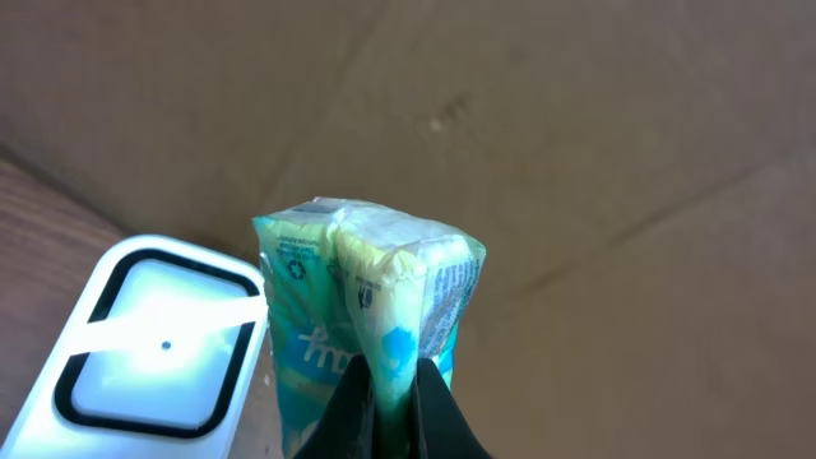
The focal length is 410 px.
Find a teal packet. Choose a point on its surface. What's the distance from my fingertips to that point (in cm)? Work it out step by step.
Where the fingertips would meet: at (403, 379), depth ≈ 9.5 cm
Teal packet: at (370, 268), depth ≈ 8.1 cm
Ahead = object depth - fingertip depth = 8.1 - 9.5 = -1.4 cm
Right of the fingertips ≈ -0.6 cm
Down from the fingertips ≈ -2.7 cm
Total distance = sqrt(ahead^2 + right^2 + down^2) = sqrt((-1.4)^2 + (-0.6)^2 + (-2.7)^2) = 3.1 cm
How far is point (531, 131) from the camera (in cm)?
17.0
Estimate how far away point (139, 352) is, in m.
0.200
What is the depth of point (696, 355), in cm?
22.0
